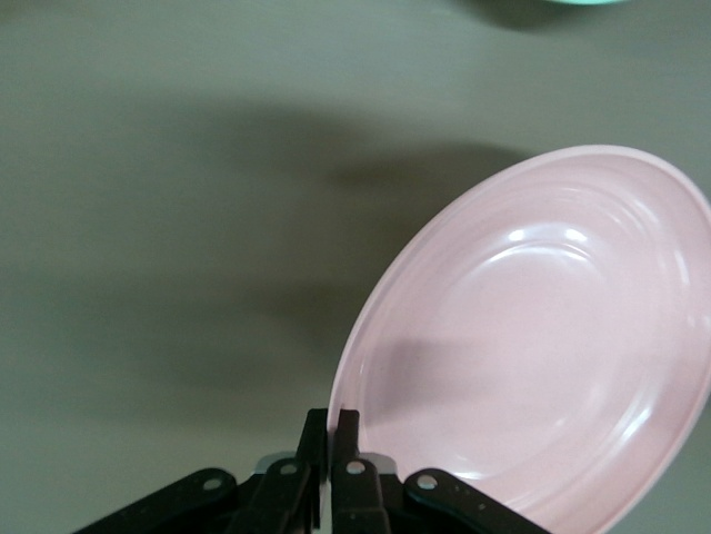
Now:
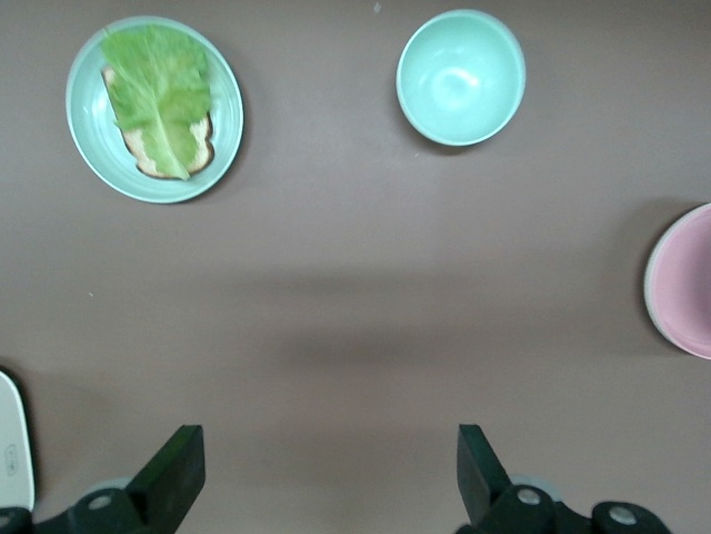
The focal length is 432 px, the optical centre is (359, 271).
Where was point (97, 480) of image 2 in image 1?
out of view
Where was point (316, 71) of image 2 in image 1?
out of view
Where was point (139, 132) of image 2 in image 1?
out of view
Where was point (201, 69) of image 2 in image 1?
out of view
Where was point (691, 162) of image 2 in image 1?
out of view
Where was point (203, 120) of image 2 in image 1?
out of view
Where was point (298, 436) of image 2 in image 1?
[154, 469]
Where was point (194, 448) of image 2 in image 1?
on the gripper
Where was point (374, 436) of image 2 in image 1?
hidden
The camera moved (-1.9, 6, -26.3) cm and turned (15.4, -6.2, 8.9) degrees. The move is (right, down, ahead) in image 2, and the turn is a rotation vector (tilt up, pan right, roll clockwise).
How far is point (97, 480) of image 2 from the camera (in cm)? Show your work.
Same point in image 1: out of view, so can't triangulate
Estimated depth ~ 59.1 cm
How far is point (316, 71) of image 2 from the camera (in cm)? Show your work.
Same point in image 1: out of view, so can't triangulate
Estimated depth ~ 50.2 cm
